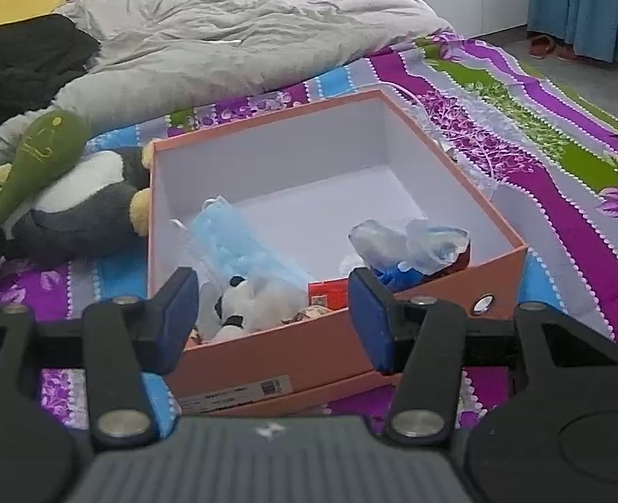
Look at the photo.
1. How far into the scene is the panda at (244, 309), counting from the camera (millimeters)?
452 mm.
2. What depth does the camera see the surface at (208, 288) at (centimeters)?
Close to 49.8 cm.
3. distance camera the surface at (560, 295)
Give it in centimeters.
About 47.4 cm from the camera.
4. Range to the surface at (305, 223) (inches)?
Depth: 24.6 in.
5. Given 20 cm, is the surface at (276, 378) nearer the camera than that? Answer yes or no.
No.
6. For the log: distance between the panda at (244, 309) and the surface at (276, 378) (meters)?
My estimate is 0.083 m.
